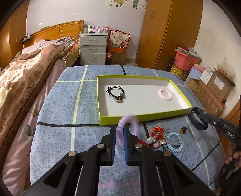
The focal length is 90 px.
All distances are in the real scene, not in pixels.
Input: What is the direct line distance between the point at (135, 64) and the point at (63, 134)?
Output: It's about 71.7 inches.
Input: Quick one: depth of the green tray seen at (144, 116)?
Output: Somewhere near 7.5 inches.
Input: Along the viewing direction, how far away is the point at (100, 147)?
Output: 2.9 inches, roughly.
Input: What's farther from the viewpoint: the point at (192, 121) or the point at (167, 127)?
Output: The point at (167, 127), I'd say.
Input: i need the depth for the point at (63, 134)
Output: The camera is 6.1 inches from the point at (63, 134).
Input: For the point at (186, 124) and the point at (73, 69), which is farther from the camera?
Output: The point at (73, 69) is further.
